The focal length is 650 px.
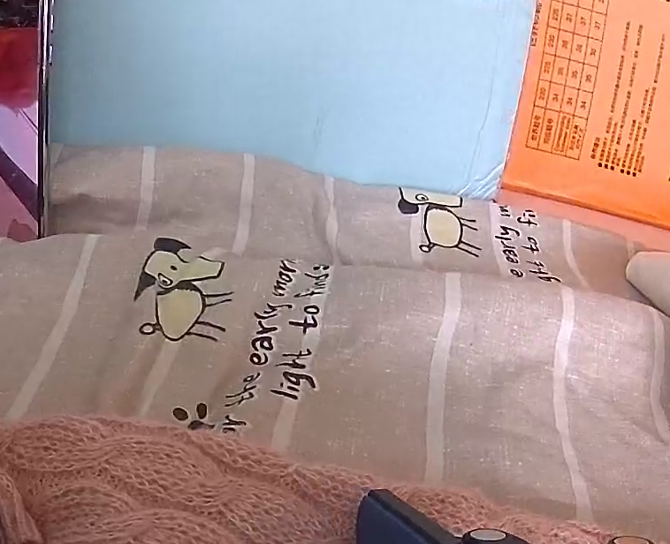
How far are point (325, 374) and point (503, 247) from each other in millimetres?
171

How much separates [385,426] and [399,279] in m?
0.06

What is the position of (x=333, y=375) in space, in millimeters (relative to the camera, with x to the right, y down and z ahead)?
(0, 32, 206)

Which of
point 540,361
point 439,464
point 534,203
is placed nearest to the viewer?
point 439,464

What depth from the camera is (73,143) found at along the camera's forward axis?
0.29 meters

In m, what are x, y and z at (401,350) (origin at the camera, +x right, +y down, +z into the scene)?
(0.022, 0.025, 0.217)

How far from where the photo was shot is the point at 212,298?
0.22m

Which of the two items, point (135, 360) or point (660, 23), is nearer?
point (135, 360)

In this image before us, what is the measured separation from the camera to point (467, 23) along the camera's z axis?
32.7 centimetres

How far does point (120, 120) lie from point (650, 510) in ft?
0.90

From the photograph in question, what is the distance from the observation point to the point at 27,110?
0.25 meters

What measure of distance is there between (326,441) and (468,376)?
0.06m

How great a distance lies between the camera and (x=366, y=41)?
31.7cm

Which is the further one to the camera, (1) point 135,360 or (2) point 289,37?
(2) point 289,37

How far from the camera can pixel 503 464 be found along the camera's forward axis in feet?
0.62

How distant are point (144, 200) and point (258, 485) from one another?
0.566ft

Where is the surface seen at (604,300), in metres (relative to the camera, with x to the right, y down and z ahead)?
(0.108, 0.009, 0.247)

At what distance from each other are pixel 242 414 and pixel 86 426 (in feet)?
0.17

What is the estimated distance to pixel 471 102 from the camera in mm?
351

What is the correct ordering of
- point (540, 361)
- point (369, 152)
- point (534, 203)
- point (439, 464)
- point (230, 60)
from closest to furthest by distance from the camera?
point (439, 464) < point (540, 361) < point (230, 60) < point (369, 152) < point (534, 203)

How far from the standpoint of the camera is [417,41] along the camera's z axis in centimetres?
32.5

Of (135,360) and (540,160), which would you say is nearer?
(135,360)

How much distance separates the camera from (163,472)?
5.68 inches
